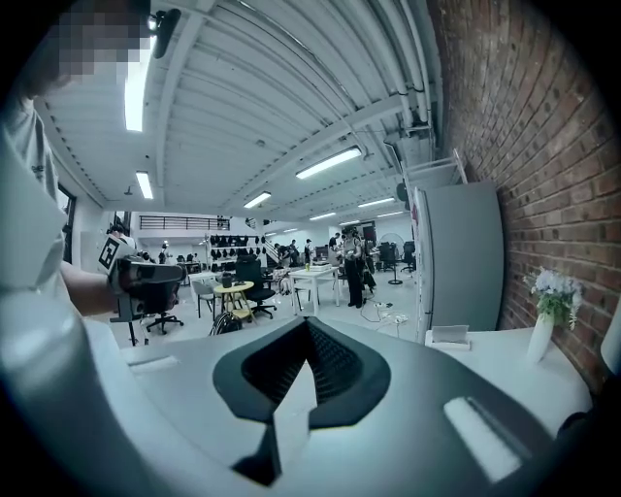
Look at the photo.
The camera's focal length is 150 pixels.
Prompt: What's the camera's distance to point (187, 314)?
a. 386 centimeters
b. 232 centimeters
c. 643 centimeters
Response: b. 232 centimeters

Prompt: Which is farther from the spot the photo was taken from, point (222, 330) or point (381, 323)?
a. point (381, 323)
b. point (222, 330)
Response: a. point (381, 323)

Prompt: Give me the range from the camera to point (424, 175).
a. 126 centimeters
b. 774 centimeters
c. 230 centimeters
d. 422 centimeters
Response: a. 126 centimeters

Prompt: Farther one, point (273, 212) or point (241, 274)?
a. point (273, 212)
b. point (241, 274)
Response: a. point (273, 212)

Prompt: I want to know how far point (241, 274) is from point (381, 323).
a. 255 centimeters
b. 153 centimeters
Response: a. 255 centimeters

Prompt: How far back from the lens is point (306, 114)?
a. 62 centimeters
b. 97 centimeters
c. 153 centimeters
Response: c. 153 centimeters

